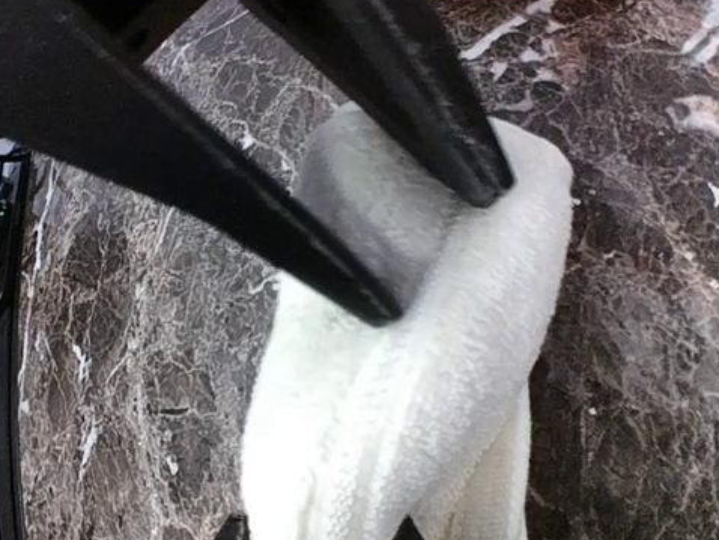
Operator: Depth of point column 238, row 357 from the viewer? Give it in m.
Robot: 0.165 meters
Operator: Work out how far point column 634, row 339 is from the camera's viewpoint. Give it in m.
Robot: 0.100 meters
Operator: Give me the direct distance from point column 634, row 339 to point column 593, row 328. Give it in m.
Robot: 0.010 meters
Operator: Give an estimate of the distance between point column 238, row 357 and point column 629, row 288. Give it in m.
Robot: 0.119 meters
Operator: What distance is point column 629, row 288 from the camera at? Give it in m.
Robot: 0.104 meters
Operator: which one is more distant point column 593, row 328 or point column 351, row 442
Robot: point column 593, row 328
